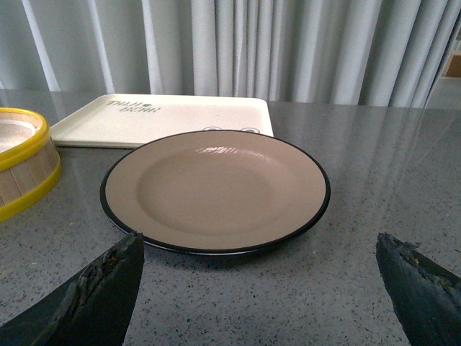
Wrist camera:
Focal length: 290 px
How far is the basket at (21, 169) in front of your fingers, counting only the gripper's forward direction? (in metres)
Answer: about 0.191 m
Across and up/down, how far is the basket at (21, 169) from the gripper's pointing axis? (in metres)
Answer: 0.233 m left and 0.077 m down
